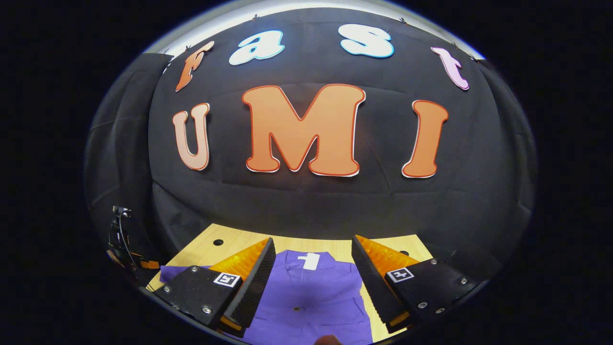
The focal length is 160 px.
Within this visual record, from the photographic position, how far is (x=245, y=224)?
667 mm

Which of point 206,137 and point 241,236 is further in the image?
point 241,236

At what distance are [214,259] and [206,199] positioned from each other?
1.048ft

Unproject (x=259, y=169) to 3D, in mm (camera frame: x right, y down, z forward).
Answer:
(-162, -27, 494)

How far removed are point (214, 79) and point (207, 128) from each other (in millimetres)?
216

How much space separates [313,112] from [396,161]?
0.303m

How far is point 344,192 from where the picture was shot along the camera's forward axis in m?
0.511

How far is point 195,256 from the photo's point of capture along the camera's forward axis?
450 millimetres

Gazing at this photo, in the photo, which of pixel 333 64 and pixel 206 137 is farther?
pixel 206 137

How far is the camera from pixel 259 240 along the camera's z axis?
2.149 feet

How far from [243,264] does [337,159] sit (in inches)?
15.78

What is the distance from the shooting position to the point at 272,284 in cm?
37.6

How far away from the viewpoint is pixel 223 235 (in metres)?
0.660

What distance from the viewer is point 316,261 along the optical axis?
0.518 metres

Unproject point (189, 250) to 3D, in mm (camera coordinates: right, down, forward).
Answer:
(-552, 389, 474)

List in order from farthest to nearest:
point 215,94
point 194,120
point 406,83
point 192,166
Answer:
point 192,166, point 194,120, point 215,94, point 406,83

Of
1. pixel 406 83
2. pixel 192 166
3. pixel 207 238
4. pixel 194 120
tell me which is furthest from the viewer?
pixel 207 238

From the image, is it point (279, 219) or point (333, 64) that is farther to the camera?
point (279, 219)

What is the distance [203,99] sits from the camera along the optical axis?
1.319ft

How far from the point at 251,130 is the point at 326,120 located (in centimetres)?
22.4

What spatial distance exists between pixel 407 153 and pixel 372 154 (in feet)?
0.410

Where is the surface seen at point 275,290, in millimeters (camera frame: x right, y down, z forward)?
(-104, 403, 352)

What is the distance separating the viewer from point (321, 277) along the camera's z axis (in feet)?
1.430
